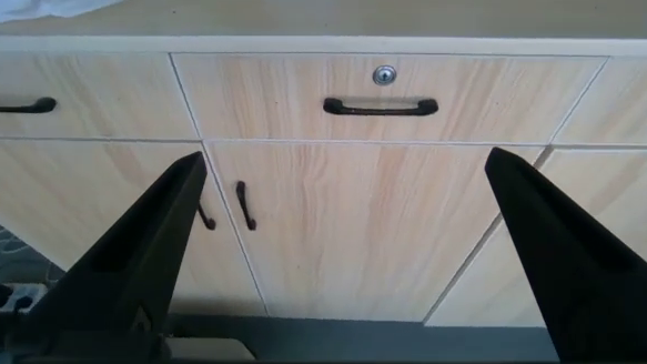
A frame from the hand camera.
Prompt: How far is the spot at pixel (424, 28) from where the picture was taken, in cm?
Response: Around 35.6 cm.

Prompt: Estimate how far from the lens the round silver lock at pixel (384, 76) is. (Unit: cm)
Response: 36.4 cm, roughly.

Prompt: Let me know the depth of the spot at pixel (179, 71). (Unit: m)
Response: The camera is 0.356 m from the spot at pixel (179, 71).

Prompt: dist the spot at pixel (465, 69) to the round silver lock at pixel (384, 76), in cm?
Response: Around 8.0 cm.

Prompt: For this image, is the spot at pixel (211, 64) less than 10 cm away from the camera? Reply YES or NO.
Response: NO.

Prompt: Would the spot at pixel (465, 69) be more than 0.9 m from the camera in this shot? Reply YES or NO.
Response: NO.

